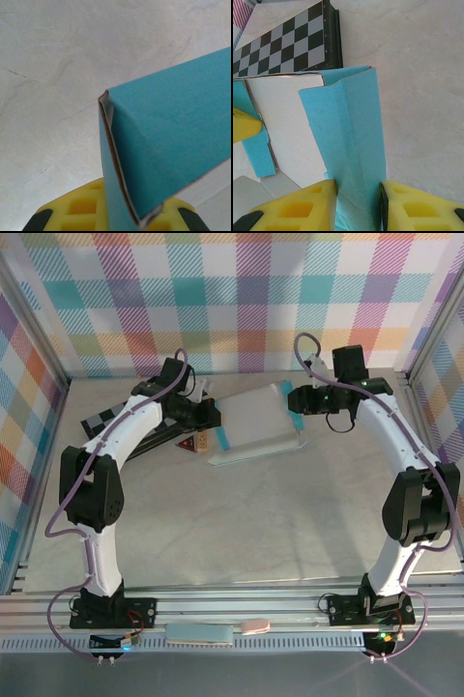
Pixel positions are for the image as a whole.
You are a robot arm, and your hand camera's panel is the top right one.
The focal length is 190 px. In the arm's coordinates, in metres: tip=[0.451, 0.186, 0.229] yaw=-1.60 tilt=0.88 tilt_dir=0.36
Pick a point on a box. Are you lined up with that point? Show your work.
Box: pixel (347, 132)
Going straight down, the gripper lands at: (357, 190)
Error right in the picture ≈ 0.010 m, after correcting for the viewing angle (in raw pixels, the point is left of the landing spot)
Error up in the picture ≈ 0.020 m
Picture right, in the arm's axes = (cos(yaw), sin(yaw)) = (cos(-1.60), sin(-1.60)) = (-0.029, -1.000)
Picture up, in the arm's axes = (-sin(yaw), cos(yaw)) = (1.000, -0.029)
Move = error right · picture right + error up · picture up = 0.010 · (-0.029, -1.000) + 0.020 · (1.000, -0.029) = (0.020, -0.011) m
Target = tip + move = (0.451, 0.186) + (0.020, -0.011) = (0.471, 0.175) m
Distance to move = √(0.020² + (-0.011)²) = 0.023 m
Lined up (within 0.02 m)? 0.023 ≥ 0.02, so no
